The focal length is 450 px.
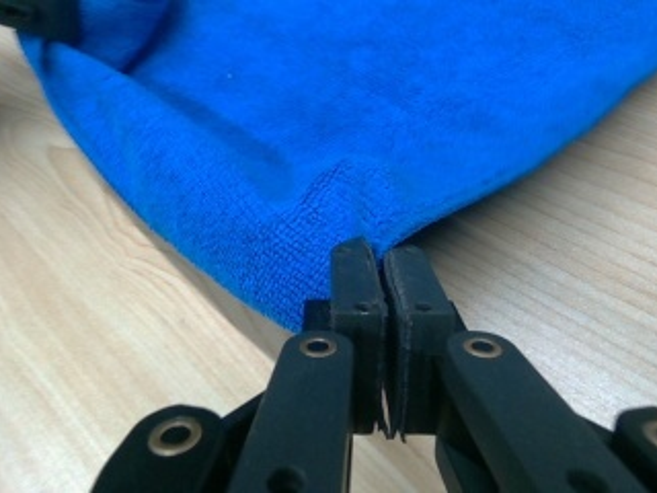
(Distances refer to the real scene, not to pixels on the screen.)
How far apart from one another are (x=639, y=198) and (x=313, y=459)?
0.523 ft

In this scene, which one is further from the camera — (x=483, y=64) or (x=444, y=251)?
(x=483, y=64)

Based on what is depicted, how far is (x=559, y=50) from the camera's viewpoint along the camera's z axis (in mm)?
186

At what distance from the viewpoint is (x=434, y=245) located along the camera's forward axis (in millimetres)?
167

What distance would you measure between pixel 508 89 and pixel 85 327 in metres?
0.20

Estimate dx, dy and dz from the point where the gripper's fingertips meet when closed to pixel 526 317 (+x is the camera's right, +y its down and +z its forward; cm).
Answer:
(5.6, 1.7, 3.5)

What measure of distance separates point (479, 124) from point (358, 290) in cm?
12.4

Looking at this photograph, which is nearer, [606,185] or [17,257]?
[606,185]

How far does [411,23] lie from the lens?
0.706 feet

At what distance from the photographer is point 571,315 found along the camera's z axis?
5.66 inches

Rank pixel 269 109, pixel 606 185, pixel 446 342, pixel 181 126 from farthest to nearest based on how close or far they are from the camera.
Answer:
pixel 269 109 > pixel 181 126 > pixel 606 185 > pixel 446 342

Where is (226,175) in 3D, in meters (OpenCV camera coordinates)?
(-0.038, -0.027, 0.169)

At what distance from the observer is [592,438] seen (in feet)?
0.17

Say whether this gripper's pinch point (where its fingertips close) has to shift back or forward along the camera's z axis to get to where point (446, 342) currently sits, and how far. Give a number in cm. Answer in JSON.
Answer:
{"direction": "back", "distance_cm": 4.1}

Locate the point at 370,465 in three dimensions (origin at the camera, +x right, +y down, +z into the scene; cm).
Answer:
(1.3, 6.8, 13.9)

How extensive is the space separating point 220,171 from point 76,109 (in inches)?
4.02

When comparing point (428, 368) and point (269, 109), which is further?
point (269, 109)

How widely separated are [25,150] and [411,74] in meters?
0.22

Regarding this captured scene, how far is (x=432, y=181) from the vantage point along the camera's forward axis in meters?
0.17

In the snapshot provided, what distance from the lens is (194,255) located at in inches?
6.62

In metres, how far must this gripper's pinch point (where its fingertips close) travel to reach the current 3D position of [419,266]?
0.02

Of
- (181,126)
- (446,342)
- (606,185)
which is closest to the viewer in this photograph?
(446,342)

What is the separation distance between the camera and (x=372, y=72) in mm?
206

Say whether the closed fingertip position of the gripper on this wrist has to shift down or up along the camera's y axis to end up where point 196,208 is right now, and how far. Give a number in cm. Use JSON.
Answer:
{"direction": "up", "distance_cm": 2.1}

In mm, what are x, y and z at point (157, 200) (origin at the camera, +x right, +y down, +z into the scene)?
(-68, -18, 178)

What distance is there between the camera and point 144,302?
186mm

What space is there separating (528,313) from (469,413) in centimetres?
9.9
